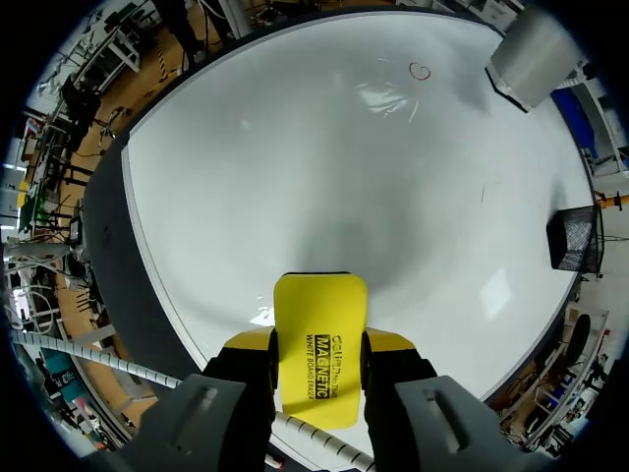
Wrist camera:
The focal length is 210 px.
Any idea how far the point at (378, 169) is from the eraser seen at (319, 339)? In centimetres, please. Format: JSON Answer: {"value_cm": 13.8}
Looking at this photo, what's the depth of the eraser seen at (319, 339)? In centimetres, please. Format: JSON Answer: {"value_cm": 9.3}
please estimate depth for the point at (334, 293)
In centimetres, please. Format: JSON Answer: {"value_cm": 9.7}
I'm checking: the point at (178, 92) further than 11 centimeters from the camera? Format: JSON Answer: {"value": true}
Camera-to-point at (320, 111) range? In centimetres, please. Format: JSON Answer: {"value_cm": 16.5}
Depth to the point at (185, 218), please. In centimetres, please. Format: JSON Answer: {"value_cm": 16.8}
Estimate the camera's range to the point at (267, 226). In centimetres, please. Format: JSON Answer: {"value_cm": 16.5}
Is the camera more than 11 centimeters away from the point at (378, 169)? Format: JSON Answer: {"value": true}
